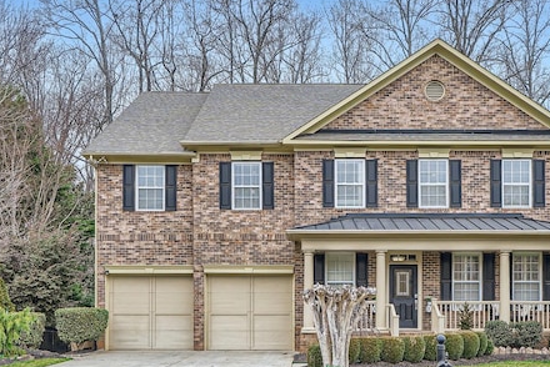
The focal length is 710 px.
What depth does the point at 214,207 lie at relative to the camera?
66.8ft

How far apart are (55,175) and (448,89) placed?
14.2m

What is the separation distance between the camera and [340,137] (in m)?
19.7

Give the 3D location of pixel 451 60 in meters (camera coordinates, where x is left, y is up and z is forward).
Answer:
(-4.96, 3.45, 19.89)

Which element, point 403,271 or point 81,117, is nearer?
point 403,271

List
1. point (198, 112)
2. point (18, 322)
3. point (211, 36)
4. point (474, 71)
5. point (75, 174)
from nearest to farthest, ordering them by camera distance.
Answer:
point (18, 322) → point (474, 71) → point (198, 112) → point (75, 174) → point (211, 36)

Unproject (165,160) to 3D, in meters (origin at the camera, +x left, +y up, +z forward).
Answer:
(3.17, 0.67, 20.88)

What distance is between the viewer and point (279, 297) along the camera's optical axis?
20.5m

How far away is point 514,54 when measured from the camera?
31.1 meters

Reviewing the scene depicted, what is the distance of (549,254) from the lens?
18.9 metres

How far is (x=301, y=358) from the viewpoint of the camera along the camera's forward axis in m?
16.9

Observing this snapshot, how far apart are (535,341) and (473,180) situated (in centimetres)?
486

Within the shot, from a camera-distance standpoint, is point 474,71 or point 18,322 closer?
point 18,322

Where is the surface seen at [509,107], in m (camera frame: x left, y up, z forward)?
(-6.57, 2.12, 19.78)

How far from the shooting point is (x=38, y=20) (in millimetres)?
26979

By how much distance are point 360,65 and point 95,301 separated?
714 inches

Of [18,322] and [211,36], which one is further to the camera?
[211,36]

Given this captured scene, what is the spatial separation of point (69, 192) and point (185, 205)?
7381 mm

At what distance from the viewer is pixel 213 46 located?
110 feet

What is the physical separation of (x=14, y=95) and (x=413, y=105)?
1341 cm

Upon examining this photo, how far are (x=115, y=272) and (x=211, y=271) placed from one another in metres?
2.84

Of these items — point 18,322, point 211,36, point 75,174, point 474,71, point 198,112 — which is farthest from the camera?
point 211,36

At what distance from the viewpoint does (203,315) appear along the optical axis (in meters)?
20.5
